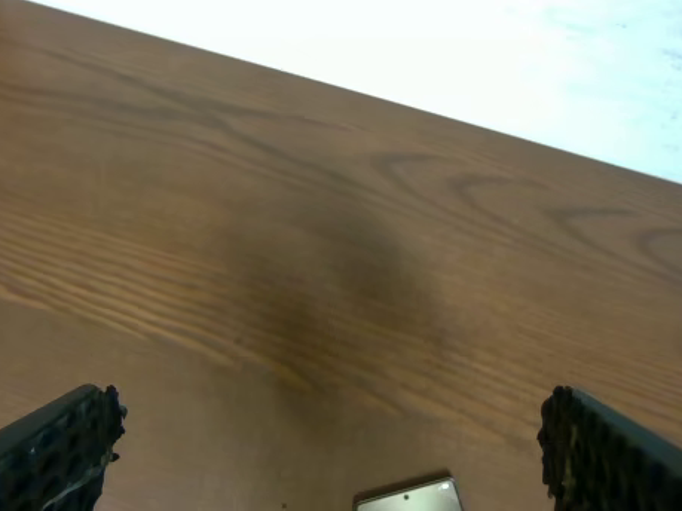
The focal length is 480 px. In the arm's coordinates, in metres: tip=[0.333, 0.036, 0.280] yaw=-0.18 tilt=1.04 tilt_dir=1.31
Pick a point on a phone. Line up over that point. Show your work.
Phone: pixel (439, 490)
Going straight down, the gripper lands: below the picture
Offset right in the picture ≈ 0.121 m
Offset up in the picture ≈ 0.018 m
Picture right, in the arm's axes = (cos(yaw), sin(yaw)) = (cos(-0.18), sin(-0.18)) = (0.984, -0.179)
Picture up, in the arm's axes = (-sin(yaw), cos(yaw)) = (0.179, 0.984)
Move = offset right * picture right + offset up * picture up = 0.121 * (0.984, -0.179) + 0.018 * (0.179, 0.984) = (0.122, -0.004) m
Goal = tip + move = (0.333, 0.036) + (0.122, -0.004) = (0.455, 0.032) m
Distance to move = sqrt(0.122^2 + (-0.004)^2) = 0.122 m
Lined up before the move (within 0.02 m)? 0.122 >= 0.02, so no
